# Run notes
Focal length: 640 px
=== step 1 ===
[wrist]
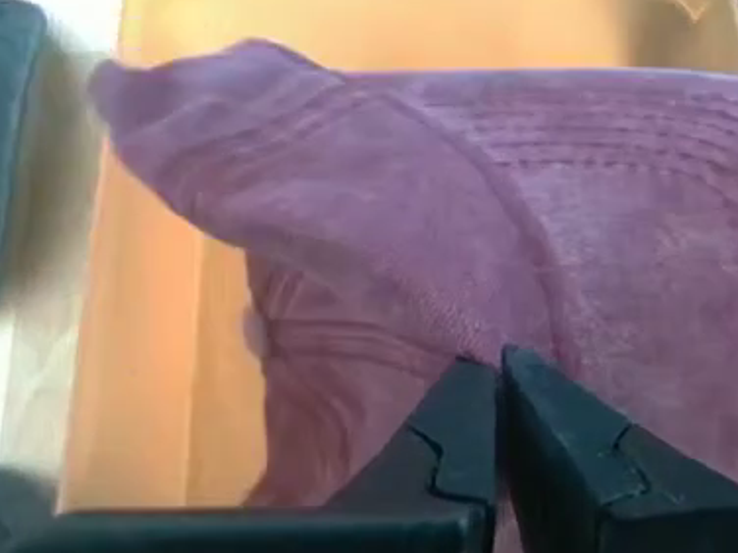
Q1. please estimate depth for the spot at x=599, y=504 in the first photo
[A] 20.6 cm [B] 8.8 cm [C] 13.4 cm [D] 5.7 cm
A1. [D]

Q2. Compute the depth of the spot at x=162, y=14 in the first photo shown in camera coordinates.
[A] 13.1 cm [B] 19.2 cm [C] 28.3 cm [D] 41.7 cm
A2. [B]

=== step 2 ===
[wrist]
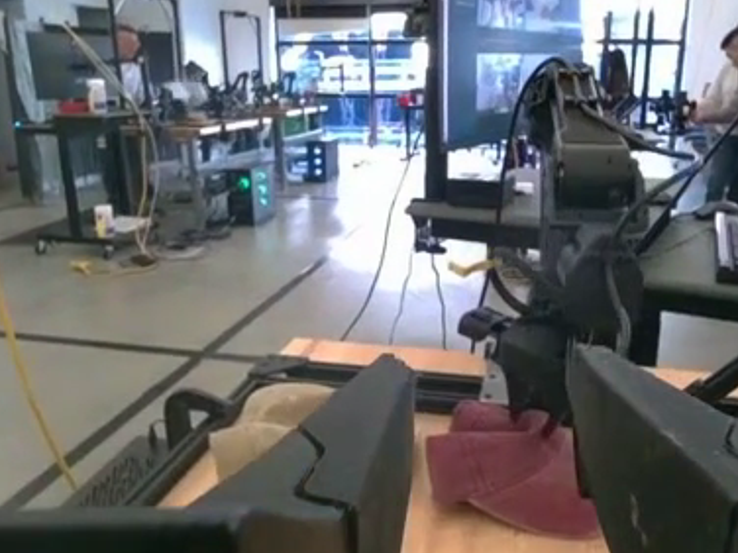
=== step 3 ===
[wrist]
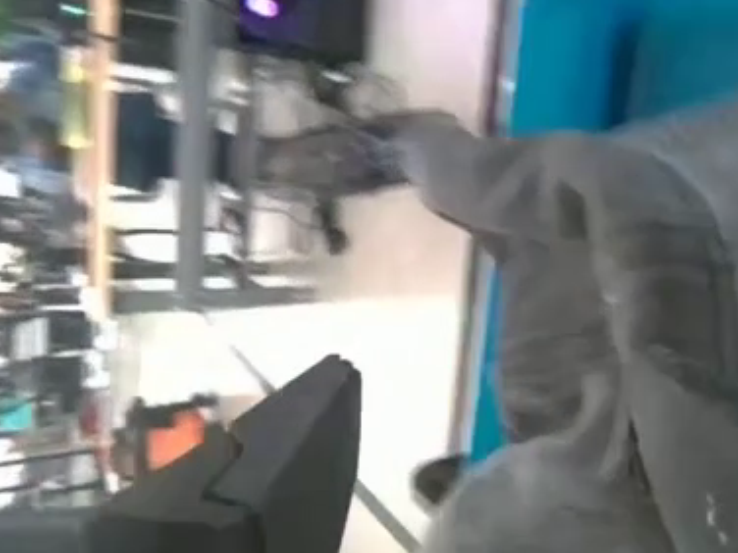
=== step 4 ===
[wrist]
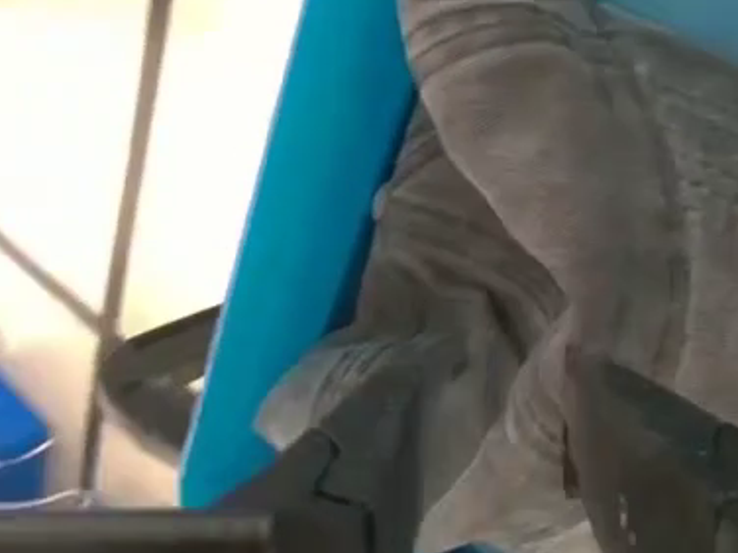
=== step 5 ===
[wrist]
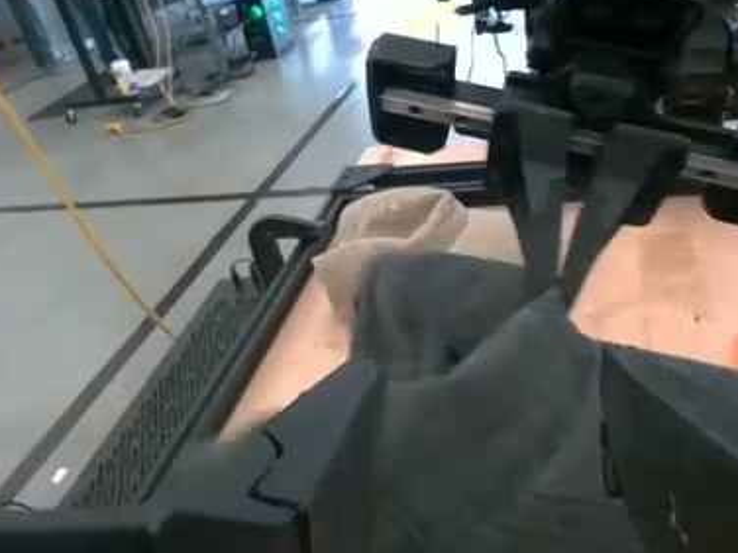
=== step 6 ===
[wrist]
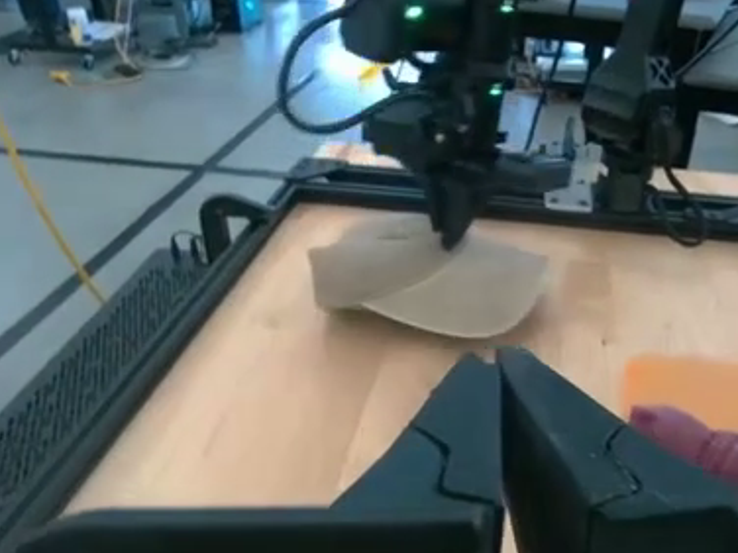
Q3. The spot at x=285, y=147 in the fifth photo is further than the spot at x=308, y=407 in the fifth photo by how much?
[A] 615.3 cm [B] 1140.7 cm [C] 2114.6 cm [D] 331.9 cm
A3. [D]

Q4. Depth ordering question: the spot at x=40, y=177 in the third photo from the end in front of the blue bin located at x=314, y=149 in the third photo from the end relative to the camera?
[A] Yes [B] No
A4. [B]

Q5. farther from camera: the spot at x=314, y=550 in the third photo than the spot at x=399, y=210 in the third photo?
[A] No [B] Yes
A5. [A]

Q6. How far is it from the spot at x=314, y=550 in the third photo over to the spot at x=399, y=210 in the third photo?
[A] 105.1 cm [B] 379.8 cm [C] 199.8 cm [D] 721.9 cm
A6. [C]

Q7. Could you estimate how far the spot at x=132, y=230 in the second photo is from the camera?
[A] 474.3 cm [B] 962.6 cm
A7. [A]

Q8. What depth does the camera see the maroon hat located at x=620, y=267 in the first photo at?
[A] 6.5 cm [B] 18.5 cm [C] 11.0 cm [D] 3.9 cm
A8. [C]

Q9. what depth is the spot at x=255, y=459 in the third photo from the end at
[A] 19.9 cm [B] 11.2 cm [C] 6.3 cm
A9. [A]

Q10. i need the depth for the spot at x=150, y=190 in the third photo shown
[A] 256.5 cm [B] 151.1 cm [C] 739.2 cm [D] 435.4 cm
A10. [A]

